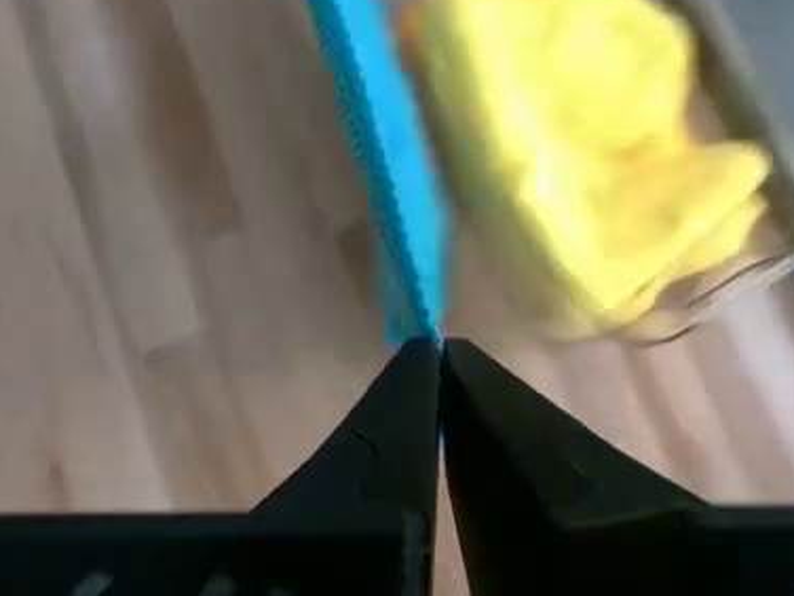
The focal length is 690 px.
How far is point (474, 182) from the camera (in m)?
0.39
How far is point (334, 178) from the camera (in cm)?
40.7
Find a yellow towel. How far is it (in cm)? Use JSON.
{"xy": [617, 206], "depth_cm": 36.2}
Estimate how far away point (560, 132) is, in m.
0.36
